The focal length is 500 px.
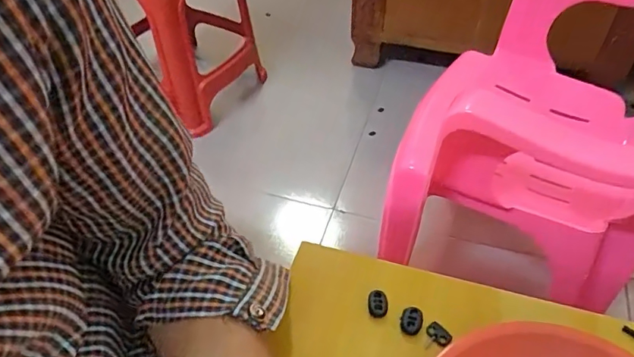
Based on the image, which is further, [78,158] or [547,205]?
[547,205]

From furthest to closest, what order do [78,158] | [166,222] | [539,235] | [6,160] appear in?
[539,235]
[166,222]
[78,158]
[6,160]

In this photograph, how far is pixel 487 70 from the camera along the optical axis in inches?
33.94

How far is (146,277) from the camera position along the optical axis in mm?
329

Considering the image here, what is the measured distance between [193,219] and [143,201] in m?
0.044

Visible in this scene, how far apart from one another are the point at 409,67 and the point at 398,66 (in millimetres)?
30

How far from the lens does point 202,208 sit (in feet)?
1.157

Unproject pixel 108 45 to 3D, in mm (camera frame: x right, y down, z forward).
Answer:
(-99, -63, 240)

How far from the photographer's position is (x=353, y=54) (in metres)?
1.370

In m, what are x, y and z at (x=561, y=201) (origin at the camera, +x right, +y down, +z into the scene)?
(0.351, 0.033, 0.705)

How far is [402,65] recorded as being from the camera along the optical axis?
1325mm

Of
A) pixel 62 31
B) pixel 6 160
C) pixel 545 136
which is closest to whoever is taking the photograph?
pixel 6 160

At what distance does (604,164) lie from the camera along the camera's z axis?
505 mm

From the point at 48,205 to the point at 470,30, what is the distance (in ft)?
3.817

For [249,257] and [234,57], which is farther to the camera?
[234,57]

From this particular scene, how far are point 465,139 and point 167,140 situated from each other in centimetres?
36.7

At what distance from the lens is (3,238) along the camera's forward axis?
198 millimetres

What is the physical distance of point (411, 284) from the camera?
0.386 metres

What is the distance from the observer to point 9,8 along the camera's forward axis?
174 millimetres

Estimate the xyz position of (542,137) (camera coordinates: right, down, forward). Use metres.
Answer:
(0.236, -0.043, 0.513)

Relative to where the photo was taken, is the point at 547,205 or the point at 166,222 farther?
the point at 547,205

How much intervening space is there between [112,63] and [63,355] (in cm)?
17.0

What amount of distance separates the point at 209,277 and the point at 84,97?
14.0 cm
